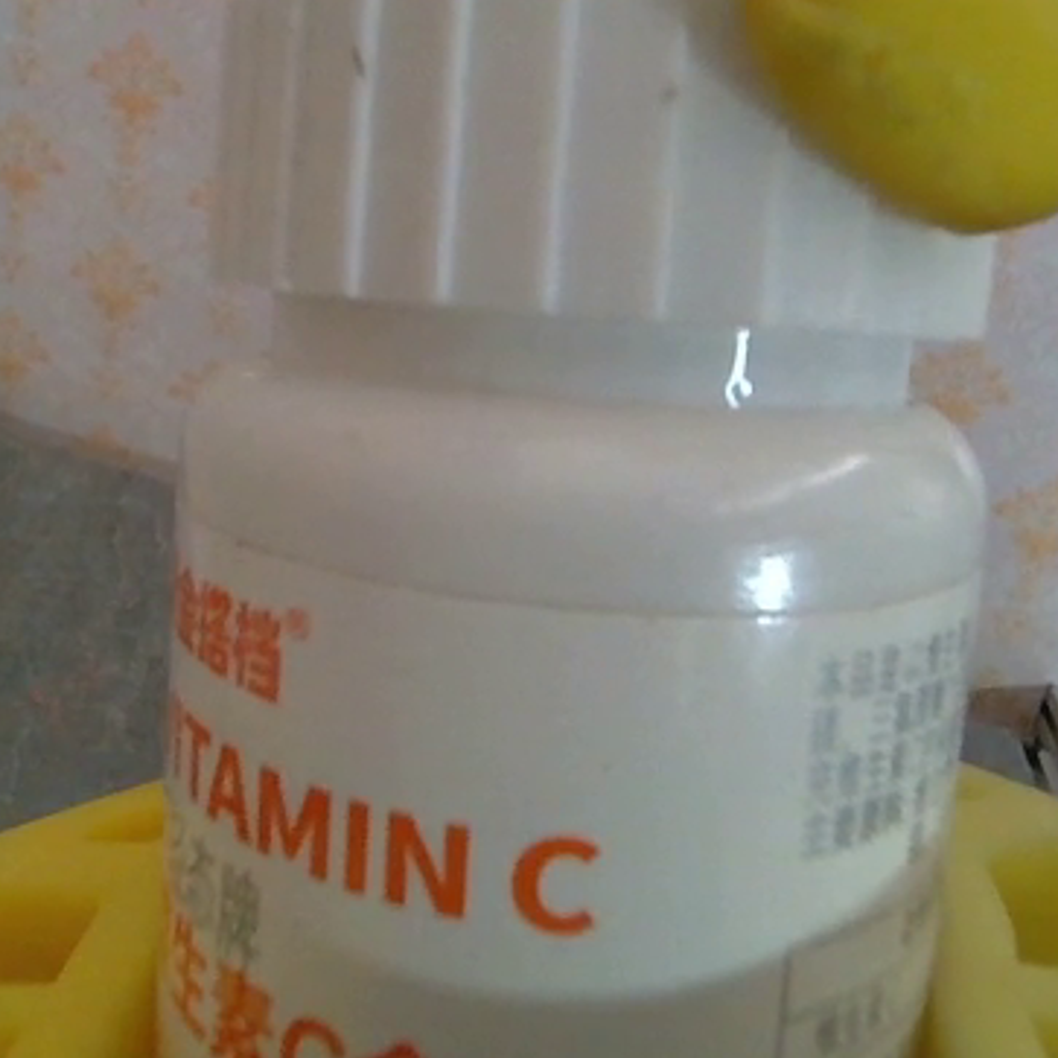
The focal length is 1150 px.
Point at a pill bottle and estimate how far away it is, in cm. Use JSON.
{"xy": [584, 537], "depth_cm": 5.0}
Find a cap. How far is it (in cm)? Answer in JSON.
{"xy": [488, 115], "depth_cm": 5.0}
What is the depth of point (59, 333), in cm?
72.8
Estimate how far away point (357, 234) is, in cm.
5.4
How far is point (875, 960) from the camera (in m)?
0.06
